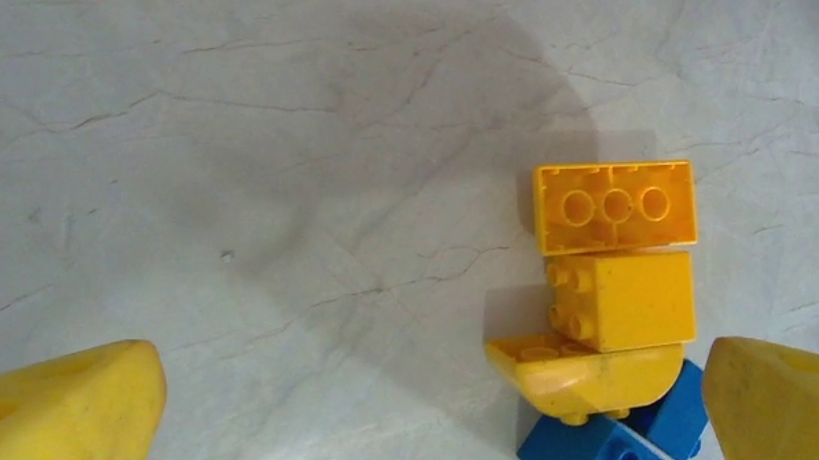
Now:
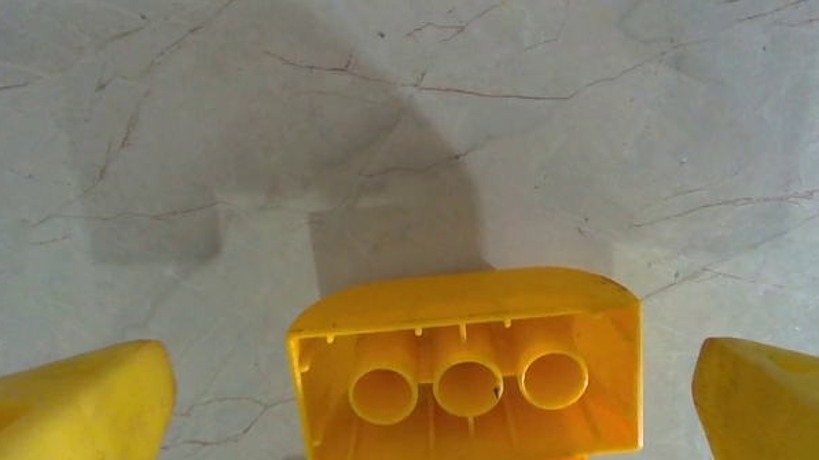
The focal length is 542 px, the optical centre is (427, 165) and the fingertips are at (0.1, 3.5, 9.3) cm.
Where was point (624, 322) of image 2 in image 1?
[684, 172]
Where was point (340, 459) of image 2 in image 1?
[556, 243]
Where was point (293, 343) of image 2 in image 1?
[539, 172]
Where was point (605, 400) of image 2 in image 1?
[678, 217]
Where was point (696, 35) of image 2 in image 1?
[685, 62]
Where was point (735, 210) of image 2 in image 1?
[709, 148]
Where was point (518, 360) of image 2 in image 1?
[639, 191]
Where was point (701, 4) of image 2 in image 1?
[686, 49]
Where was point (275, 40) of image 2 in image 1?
[504, 42]
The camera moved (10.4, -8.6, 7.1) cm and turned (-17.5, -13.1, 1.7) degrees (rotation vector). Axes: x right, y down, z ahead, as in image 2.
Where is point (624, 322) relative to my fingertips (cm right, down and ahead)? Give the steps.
Same point in image 1: (684, 172)
Lens distortion: small
Without the rotation = (684, 172) rotated by (17.5, 13.1, -1.7) degrees = (875, -23)
Shift in y = -23 − 322 = -345 px
Pixels from centre = -23 − 165 = -188 px
Depth = (focal length × move down − pixels from centre × move ahead) ÷ shift = (542 × (-8.6) − (-188) × 7.1) ÷ (-345) = (-4661.2 − (-1334.8)) ÷ (-345) = -3326.4 ÷ (-345) = 9.6 cm
Right of the camera = (x − centre x) × depth ÷ focal length = (624 − 427) × 9.6 ÷ 542 = 3.5 cm
Down from the camera = (y − centre y) × depth ÷ focal length = (322 − 165) × 9.6 ÷ 542 = 2.8 cm
From the fingertips = (right, down, depth) − fingertips = (3.5, 2.8, 9.6) − (0.1, 3.5, 9.3) = (3.4, -0.7, 0.3) cm
Between the fingers? maybe
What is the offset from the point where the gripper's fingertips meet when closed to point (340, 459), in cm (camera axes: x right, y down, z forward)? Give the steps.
Same point in image 1: (556, 243)
Lens distortion: small
Without the rotation = (556, 243) rotated by (17.5, 13.1, -1.7) degrees = (699, 69)
Shift in y = 69 − 459 = -390 px
Pixels from centre = 69 − 165 = -96 px
Depth = (focal length × move down − pixels from centre × move ahead) ÷ shift = (542 × (-8.6) − (-96) × 7.1) ÷ (-390) = (-4661.2 − (-681.6)) ÷ (-390) = -3979.6 ÷ (-390) = 10.2 cm
Right of the camera = (x − centre x) × depth ÷ focal length = (340 − 427) × 10.2 ÷ 542 = -1.6 cm
Down from the camera = (y − centre y) × depth ÷ focal length = (459 − 165) × 10.2 ÷ 542 = 5.5 cm
From the fingertips = (right, down, depth) − fingertips = (-1.6, 5.5, 10.2) − (0.1, 3.5, 9.3) = (-1.7, 2.0, 0.9) cm
Between the fingers? no
